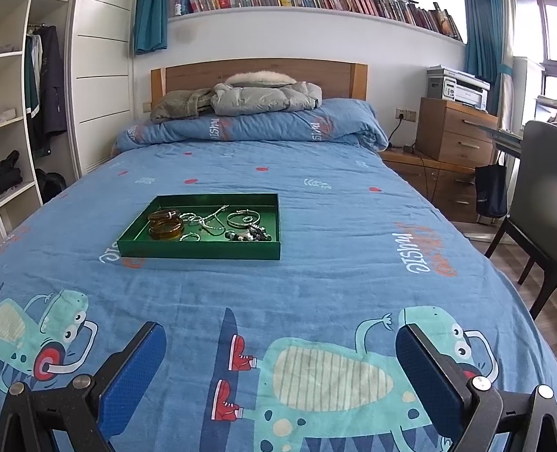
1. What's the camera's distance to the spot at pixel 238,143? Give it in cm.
135.5 centimeters
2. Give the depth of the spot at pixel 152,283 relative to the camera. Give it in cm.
38.7 centimeters
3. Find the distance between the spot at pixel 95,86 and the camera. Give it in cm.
131.8 centimeters
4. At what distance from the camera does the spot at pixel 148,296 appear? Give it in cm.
36.2 centimeters
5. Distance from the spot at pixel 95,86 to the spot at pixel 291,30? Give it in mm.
1388 millimeters
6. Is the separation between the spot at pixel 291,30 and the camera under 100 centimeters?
no
